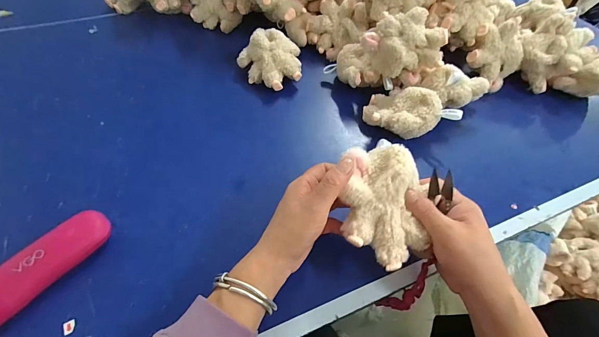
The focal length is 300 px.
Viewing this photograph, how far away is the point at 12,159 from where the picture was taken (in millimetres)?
436

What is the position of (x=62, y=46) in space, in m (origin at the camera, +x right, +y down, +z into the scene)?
(-0.490, -0.252, 0.613)

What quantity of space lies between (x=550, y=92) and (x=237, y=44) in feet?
1.999

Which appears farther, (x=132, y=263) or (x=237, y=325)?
(x=132, y=263)

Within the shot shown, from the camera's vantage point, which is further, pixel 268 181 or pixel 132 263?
pixel 268 181

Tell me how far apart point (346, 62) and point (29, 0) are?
2.586 ft

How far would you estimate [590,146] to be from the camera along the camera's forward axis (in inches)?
18.92

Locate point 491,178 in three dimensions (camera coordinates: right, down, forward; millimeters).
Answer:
(281, 15, 436)

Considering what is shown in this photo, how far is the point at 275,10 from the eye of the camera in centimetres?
56.9

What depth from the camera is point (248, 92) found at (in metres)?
0.539

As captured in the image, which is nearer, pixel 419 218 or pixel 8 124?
pixel 419 218

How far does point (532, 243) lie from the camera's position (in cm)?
74.6

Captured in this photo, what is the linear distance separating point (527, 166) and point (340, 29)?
39.7 centimetres

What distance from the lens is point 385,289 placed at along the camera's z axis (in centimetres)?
34.4

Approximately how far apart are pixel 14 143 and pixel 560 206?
807 millimetres

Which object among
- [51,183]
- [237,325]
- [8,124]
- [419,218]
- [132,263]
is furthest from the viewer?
[8,124]

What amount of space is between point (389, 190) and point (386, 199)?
0.42 inches

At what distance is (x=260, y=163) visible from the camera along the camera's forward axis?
454mm

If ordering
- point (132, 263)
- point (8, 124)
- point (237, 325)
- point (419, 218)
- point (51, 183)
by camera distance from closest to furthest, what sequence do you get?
1. point (237, 325)
2. point (419, 218)
3. point (132, 263)
4. point (51, 183)
5. point (8, 124)

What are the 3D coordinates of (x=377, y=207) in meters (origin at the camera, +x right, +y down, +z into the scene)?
(0.079, 0.040, 0.300)

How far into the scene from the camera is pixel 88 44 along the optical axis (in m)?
0.622

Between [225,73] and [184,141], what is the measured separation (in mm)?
171

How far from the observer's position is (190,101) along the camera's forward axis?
0.523 m
